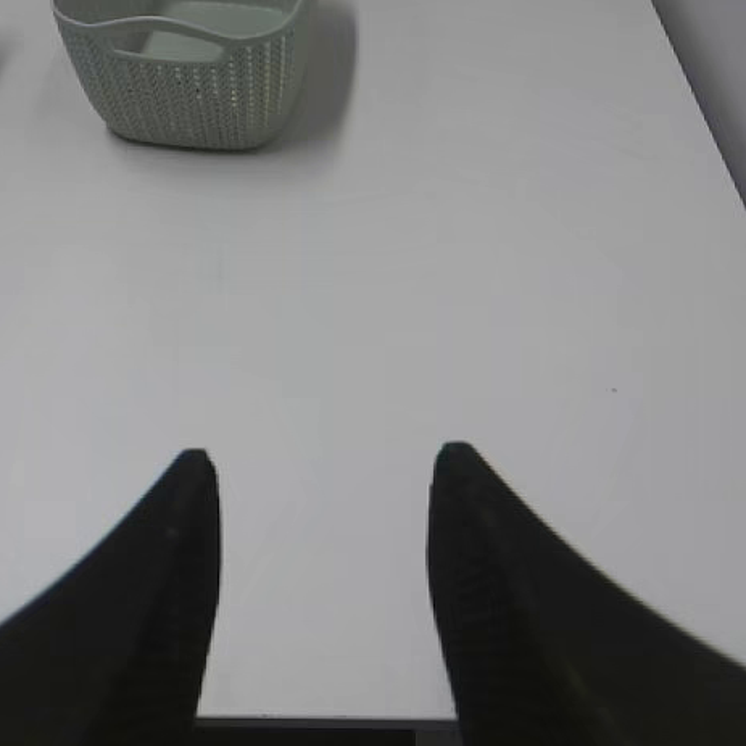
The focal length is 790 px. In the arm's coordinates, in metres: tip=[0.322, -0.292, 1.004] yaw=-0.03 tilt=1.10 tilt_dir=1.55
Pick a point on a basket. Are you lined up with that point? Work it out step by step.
Basket: pixel (181, 65)
Going straight down, the gripper lands: below the picture
Error right in the picture ≈ -0.078 m
Error up in the picture ≈ 0.349 m
Picture right, in the arm's axes = (cos(yaw), sin(yaw)) = (cos(-0.03), sin(-0.03)) = (1.000, -0.030)
Picture up, in the arm's axes = (-sin(yaw), cos(yaw)) = (0.030, 1.000)
Move = error right · picture right + error up · picture up = -0.078 · (1.000, -0.030) + 0.349 · (0.030, 1.000) = (-0.068, 0.351) m
New position = tip + move = (0.322, -0.292) + (-0.068, 0.351) = (0.254, 0.059) m
Distance to move = √((-0.068)² + 0.351²) = 0.358 m
Lined up (within 0.02 m)? 0.358 ≥ 0.02, so no
